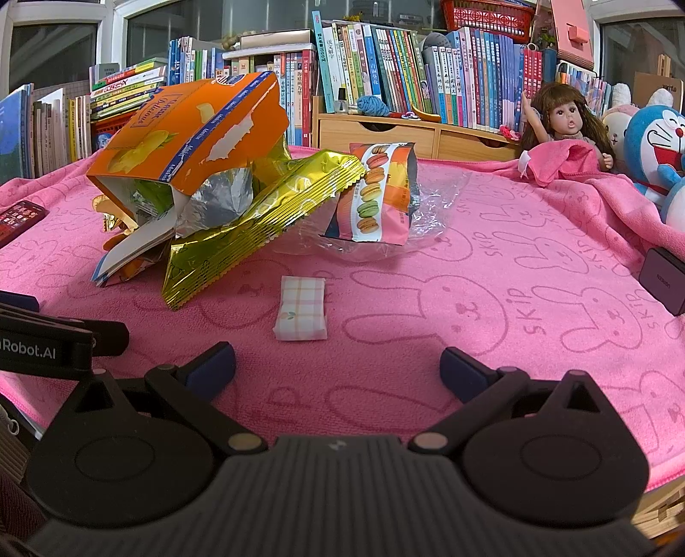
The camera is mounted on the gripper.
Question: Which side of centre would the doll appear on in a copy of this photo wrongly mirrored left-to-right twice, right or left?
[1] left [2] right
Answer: 2

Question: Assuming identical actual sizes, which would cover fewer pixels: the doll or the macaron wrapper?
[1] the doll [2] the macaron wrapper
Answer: 1

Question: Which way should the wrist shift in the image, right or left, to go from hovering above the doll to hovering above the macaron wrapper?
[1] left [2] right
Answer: 1

